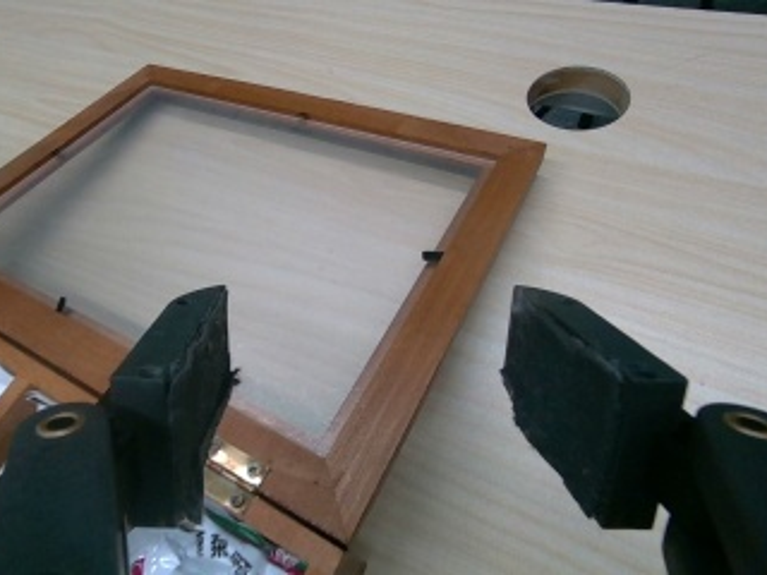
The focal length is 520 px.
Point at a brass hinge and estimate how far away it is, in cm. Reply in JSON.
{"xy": [233, 473], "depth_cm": 15.4}
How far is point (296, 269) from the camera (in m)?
0.25
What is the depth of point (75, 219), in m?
0.30
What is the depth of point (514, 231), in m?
0.24
